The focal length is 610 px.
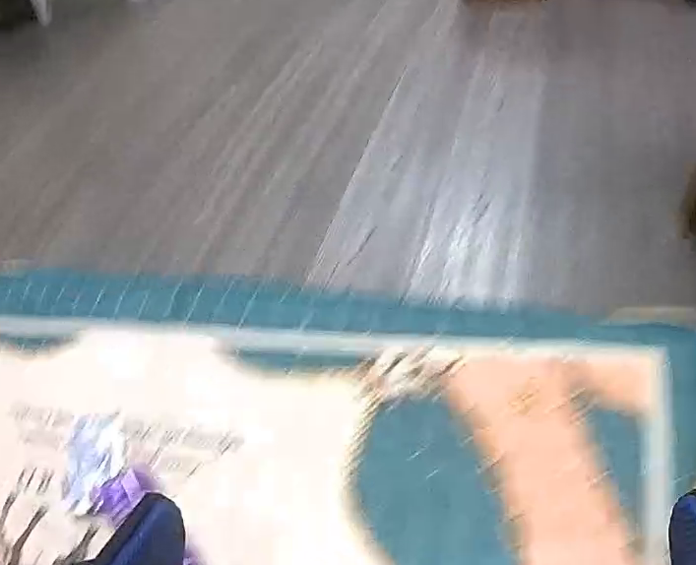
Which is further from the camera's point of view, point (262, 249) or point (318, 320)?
point (262, 249)

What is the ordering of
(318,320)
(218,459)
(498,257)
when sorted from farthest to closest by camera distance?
1. (498,257)
2. (318,320)
3. (218,459)

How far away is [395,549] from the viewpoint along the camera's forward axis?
0.25 m

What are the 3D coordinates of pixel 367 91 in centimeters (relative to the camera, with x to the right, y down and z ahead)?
(2.7, -31.3, 95.8)

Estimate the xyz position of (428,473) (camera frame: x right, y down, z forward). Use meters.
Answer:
(0.036, 0.088, 0.266)

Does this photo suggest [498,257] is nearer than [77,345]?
No

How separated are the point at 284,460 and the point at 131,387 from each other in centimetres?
11.0

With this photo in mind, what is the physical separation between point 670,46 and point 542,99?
33.7 centimetres

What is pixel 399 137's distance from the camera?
2.791 ft

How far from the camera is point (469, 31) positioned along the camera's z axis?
105.6 cm

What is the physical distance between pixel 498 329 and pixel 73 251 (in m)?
0.72

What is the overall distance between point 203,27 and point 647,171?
1065 millimetres

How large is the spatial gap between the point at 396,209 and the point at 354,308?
16.74 inches

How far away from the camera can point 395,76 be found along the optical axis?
0.98m

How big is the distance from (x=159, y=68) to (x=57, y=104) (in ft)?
0.84

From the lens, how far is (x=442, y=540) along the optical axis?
0.24 m

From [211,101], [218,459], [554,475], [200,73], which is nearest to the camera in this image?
[554,475]

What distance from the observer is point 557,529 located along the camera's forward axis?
233 mm

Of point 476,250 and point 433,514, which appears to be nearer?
point 433,514

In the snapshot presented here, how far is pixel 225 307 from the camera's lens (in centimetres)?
35.7

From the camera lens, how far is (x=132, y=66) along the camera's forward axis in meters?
1.26

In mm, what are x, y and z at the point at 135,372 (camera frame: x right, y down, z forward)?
(-127, 51, 341)

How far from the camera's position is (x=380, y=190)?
0.78 metres
